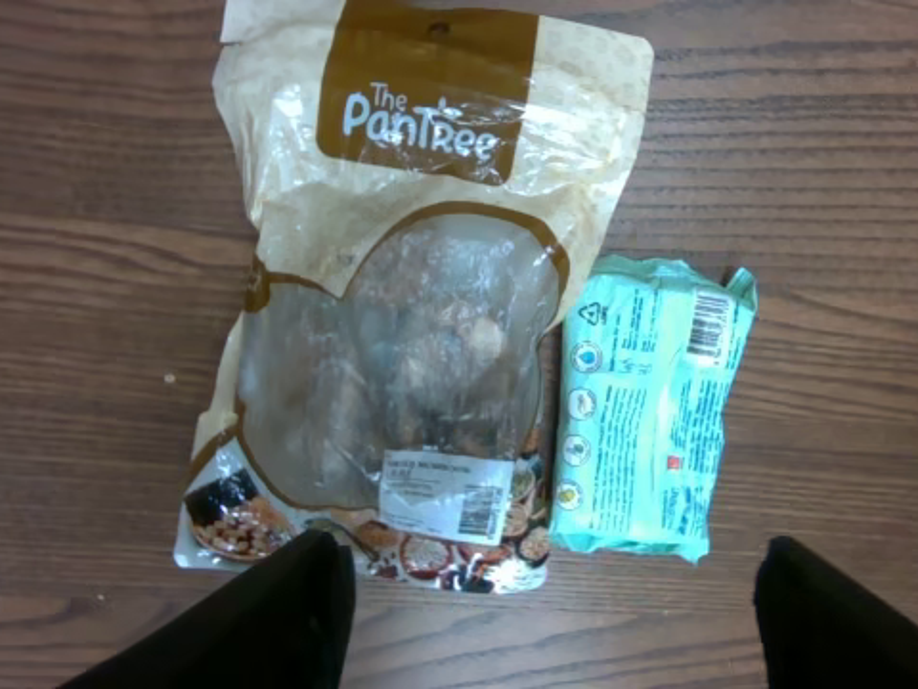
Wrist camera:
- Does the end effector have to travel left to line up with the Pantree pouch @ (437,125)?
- yep
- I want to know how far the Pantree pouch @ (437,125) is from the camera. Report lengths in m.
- ~0.217 meters
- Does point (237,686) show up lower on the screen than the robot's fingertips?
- yep
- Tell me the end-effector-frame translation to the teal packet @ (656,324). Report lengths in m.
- 0.044 meters to the right, 0.029 meters down, 0.156 meters forward
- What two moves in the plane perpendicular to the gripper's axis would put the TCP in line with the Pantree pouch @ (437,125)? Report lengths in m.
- 0.038 meters to the left, 0.046 meters up
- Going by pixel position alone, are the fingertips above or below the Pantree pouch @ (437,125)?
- below
